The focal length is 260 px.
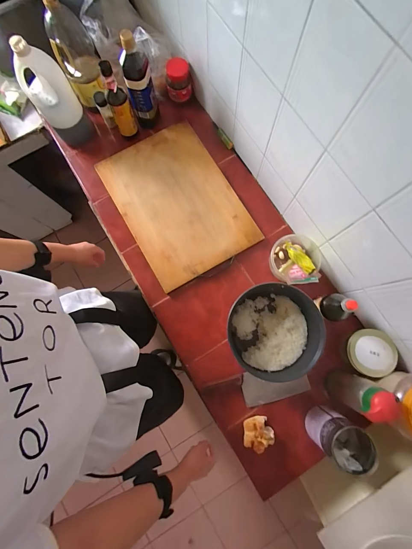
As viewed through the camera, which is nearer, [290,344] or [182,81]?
[290,344]

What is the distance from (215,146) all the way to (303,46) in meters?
0.47

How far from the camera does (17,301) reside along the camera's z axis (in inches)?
11.21

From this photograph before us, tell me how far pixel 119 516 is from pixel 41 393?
27.0cm

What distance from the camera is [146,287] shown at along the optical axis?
78.2cm

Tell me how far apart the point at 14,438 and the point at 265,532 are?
1.45 m

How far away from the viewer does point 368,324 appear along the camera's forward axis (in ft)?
2.25

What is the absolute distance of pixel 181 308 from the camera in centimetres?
76.1

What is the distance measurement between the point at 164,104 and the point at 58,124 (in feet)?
1.19

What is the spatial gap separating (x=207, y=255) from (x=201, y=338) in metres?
0.25

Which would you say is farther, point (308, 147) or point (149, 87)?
point (149, 87)

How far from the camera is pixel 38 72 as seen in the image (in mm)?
662

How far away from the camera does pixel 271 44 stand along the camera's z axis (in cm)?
57.0

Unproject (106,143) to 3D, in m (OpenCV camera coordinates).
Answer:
(-0.348, -0.457, 0.898)

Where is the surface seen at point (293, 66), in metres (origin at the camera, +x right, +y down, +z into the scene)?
(0.162, -0.385, 0.475)

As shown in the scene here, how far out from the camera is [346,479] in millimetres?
765

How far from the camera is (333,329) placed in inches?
30.03

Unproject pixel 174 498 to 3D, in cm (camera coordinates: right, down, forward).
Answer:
(-5.9, 41.6, 47.7)

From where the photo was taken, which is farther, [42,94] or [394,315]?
[42,94]

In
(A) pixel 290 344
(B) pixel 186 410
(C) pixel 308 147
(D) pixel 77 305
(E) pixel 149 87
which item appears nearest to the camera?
(D) pixel 77 305

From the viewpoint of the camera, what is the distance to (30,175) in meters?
1.29

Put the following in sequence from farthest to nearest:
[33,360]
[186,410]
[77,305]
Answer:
[186,410]
[77,305]
[33,360]

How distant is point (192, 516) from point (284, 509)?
0.42 meters
